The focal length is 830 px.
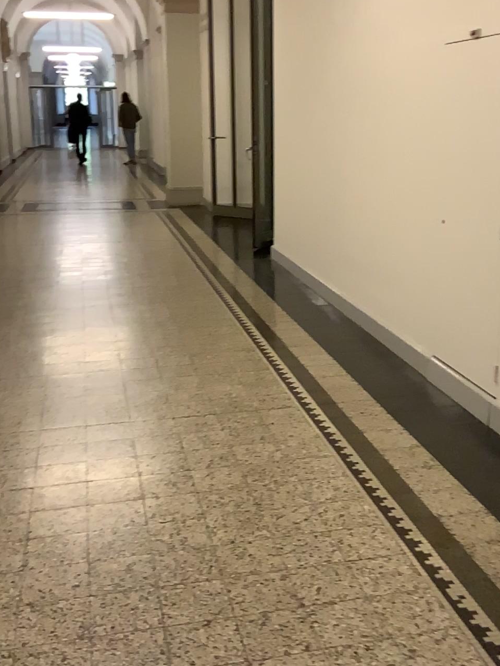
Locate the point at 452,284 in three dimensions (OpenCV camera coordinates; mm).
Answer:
(1021, -242, 4132)

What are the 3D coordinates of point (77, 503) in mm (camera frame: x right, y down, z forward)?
(-628, 621, 3139)

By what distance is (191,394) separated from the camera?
168 inches

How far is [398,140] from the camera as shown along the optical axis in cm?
471

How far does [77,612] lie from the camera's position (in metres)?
2.49

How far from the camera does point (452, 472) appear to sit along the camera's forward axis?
10.9 feet

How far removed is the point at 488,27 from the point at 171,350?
2.53 m

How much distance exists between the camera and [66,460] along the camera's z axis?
3.50 metres

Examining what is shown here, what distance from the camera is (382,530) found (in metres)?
2.89

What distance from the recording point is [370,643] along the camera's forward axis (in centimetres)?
231

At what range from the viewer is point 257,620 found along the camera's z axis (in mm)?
2420

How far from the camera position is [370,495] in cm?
316

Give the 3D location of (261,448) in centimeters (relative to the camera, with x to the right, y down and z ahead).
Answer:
(5, 49, 360)
